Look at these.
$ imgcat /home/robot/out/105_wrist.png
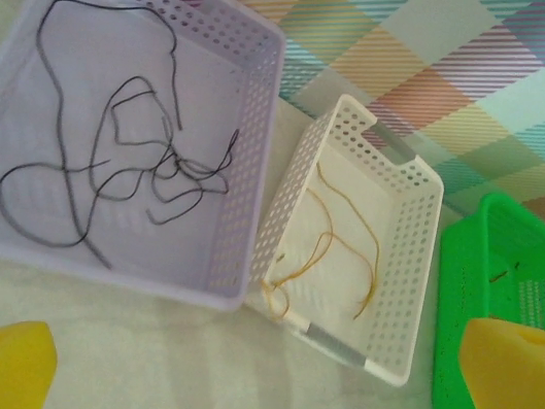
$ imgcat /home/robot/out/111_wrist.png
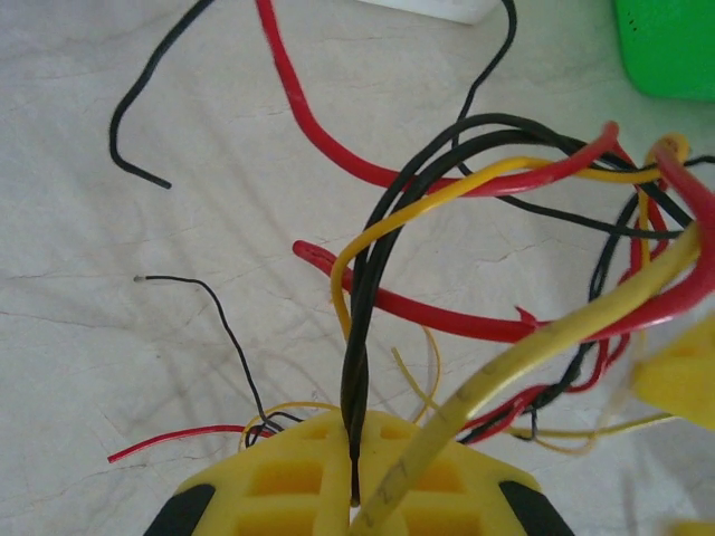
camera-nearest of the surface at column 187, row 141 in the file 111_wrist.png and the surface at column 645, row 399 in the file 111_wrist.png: the surface at column 645, row 399 in the file 111_wrist.png
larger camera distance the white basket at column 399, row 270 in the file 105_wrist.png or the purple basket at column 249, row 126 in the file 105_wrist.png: the white basket
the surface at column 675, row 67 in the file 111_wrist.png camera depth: 32 cm
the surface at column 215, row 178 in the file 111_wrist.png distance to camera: 24 cm
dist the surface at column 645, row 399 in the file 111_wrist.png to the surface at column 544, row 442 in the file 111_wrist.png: 17 cm
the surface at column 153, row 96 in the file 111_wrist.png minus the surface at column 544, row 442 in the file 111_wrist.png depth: -6 cm
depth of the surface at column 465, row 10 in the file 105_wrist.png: 42 cm
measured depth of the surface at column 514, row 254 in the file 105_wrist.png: 76 cm
